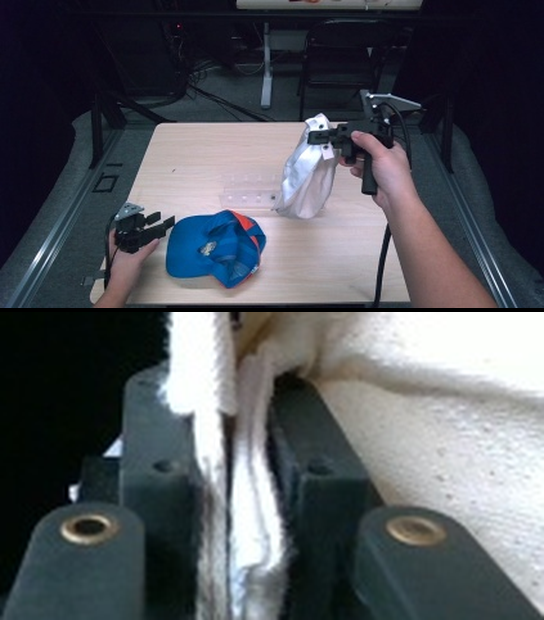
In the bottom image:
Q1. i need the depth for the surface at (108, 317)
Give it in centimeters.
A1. 131.5 centimeters

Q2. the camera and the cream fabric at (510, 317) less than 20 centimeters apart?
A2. yes

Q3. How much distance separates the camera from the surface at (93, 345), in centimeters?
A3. 130.7 centimeters

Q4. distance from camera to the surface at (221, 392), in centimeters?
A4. 9.4 centimeters

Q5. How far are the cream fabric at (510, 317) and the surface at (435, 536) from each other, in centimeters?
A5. 5.8 centimeters

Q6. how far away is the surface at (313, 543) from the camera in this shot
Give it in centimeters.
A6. 8.7 centimeters

